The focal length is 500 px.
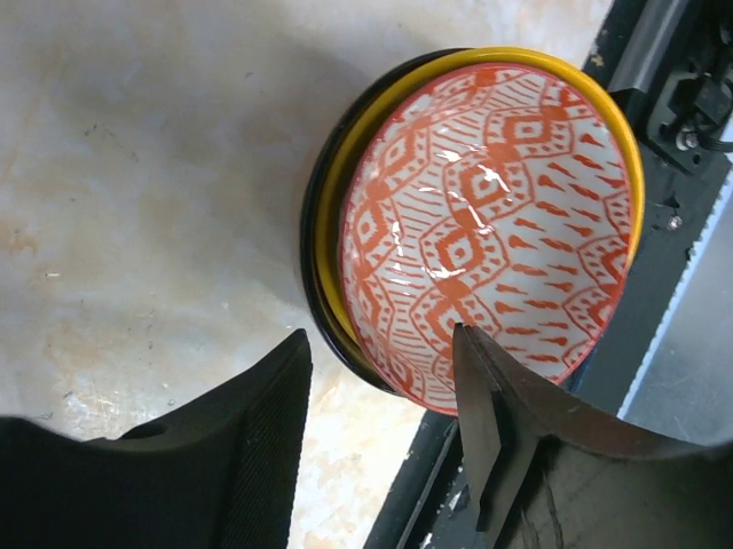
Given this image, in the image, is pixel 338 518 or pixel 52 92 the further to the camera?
pixel 338 518

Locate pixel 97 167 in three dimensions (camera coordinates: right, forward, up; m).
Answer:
(-0.100, 0.187, 0.040)

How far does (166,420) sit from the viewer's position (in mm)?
83

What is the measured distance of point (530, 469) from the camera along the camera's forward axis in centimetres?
7.3

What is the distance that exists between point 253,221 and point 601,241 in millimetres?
139

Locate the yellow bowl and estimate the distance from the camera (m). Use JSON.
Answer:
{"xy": [328, 235], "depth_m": 0.160}

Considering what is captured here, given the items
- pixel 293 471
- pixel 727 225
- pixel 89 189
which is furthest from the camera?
pixel 727 225

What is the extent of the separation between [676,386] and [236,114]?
37.1 centimetres

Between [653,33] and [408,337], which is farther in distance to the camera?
[653,33]

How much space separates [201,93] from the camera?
19.5 cm

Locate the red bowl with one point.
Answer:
(479, 219)

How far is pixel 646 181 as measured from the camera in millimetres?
299

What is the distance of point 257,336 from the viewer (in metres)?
0.229

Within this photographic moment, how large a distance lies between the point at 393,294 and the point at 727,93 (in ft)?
0.942

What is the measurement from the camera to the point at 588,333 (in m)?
0.177

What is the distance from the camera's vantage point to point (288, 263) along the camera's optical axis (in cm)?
22.6

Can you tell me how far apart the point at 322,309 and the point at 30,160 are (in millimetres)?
116

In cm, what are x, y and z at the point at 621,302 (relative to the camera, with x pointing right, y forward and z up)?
(16.7, 31.6, -1.8)

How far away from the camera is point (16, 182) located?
17.8 cm
